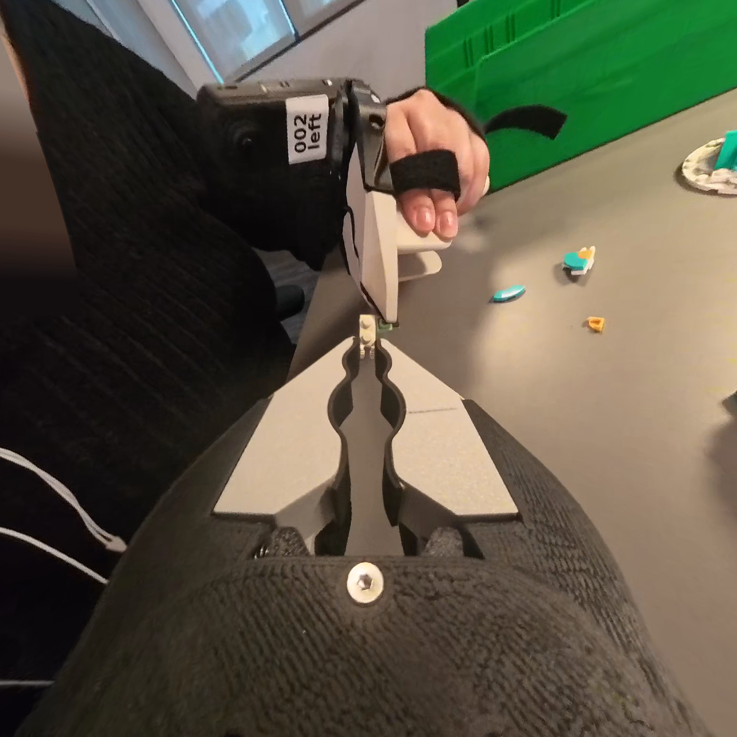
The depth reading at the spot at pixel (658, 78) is 0.239 metres.
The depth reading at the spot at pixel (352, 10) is 2.006 metres.
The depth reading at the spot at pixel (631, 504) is 0.134 metres.
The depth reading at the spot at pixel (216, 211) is 0.286 metres.
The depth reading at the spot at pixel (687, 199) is 0.208 metres.
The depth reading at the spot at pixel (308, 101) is 0.196 metres.
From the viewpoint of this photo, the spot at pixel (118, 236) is 0.200 metres away.
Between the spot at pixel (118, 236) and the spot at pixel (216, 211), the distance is 0.107 metres.
